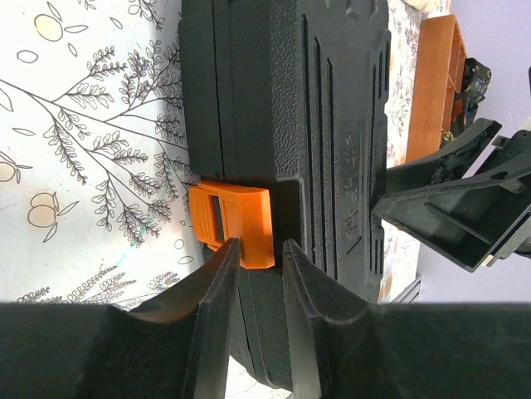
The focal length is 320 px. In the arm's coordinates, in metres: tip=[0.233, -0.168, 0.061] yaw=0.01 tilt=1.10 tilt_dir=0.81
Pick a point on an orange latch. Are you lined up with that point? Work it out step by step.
Orange latch: pixel (227, 211)
Where the gripper would land if lowered vertically: (259, 244)
Offset right in the picture ≈ -0.009 m
Offset up in the picture ≈ 0.015 m
Picture right, in the arm's axes = (cos(yaw), sin(yaw)) = (cos(0.01), sin(0.01)) = (1.000, 0.010)
Picture up, in the arm's axes = (-sin(yaw), cos(yaw)) = (-0.010, 1.000)
Move = offset right * picture right + offset up * picture up = -0.009 * (1.000, 0.010) + 0.015 * (-0.010, 1.000) = (-0.009, 0.015) m
Target = tip + move = (0.233, -0.168) + (-0.009, 0.015) = (0.224, -0.153) m
Distance to move = sqrt((-0.009)^2 + 0.015^2) = 0.017 m
Lined up (within 0.02 m)? 0.017 < 0.02, so yes
